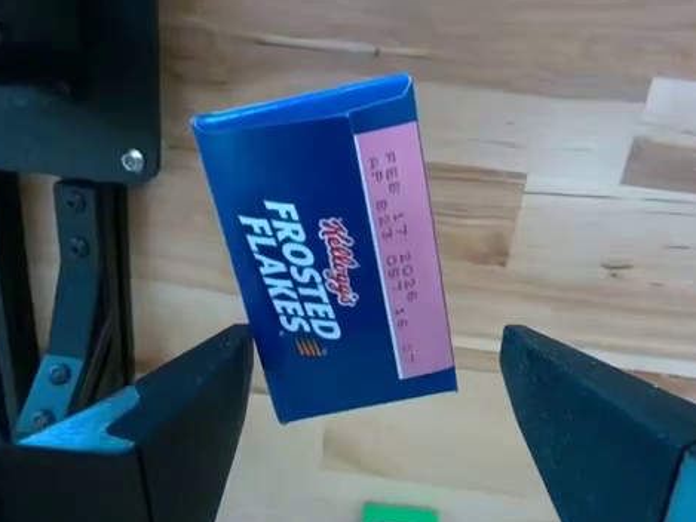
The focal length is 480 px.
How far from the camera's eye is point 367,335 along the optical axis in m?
0.099

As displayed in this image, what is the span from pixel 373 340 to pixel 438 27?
0.145 m

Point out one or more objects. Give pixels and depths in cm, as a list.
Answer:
- blue cereal box (325,246): 9.1 cm

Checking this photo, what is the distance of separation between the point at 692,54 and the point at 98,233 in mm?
249

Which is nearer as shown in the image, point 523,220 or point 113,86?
point 113,86

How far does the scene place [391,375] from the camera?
0.103 meters

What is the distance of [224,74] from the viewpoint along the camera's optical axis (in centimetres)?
20.1

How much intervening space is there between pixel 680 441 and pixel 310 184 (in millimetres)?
66

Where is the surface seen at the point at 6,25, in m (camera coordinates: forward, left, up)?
(0.139, 0.100, 0.069)

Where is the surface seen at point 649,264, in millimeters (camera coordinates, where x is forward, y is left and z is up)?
(216, -135, -2)

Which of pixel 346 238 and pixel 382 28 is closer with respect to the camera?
pixel 346 238

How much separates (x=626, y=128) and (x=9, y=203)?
27.2 centimetres

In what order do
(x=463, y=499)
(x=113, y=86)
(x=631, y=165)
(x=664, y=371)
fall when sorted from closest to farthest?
(x=113, y=86)
(x=631, y=165)
(x=664, y=371)
(x=463, y=499)

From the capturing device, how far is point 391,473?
26.5 cm

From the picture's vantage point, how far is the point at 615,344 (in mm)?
230

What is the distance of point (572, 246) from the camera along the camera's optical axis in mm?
216

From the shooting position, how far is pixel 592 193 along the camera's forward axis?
20.7 centimetres

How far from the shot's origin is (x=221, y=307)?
0.237 metres
